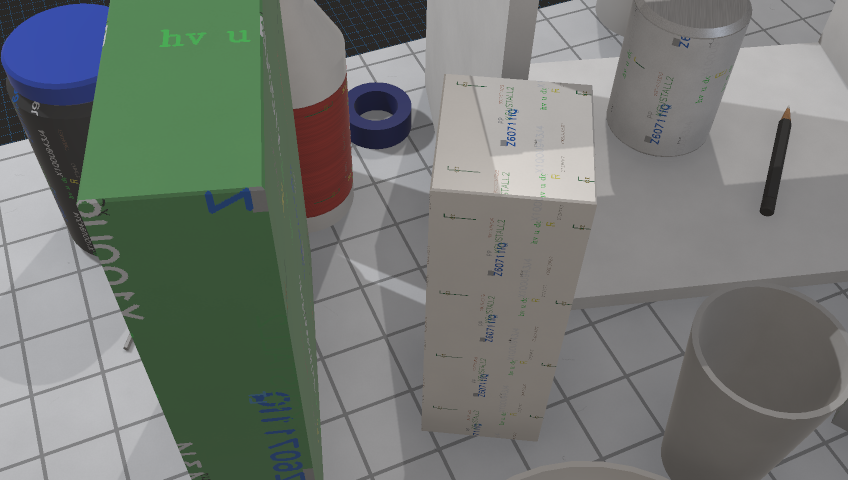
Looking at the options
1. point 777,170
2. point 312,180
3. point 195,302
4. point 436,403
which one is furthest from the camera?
point 777,170

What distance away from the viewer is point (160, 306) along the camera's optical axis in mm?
281

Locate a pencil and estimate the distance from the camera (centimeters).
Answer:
(776, 165), 61.4 centimeters

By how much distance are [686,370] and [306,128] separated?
0.827 feet

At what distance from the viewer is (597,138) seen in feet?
2.098

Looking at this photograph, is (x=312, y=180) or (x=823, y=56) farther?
(x=823, y=56)

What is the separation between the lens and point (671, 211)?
1.956 ft

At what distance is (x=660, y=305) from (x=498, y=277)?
211mm

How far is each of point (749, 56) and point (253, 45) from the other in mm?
526

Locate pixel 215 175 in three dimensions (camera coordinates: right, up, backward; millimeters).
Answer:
(-58, 18, -249)

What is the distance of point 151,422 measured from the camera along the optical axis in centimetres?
50.3

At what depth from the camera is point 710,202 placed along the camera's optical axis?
602 millimetres

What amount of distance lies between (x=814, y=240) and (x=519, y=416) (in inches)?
9.70

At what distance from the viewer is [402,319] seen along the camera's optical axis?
55.2 centimetres

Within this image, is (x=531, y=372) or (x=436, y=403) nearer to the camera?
(x=531, y=372)

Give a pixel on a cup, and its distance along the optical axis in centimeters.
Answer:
(762, 367), 46.5 centimeters

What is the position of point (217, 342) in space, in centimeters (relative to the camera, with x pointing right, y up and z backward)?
(-6.9, -3.4, -30.0)

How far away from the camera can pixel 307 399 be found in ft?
1.255

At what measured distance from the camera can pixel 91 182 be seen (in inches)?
9.71
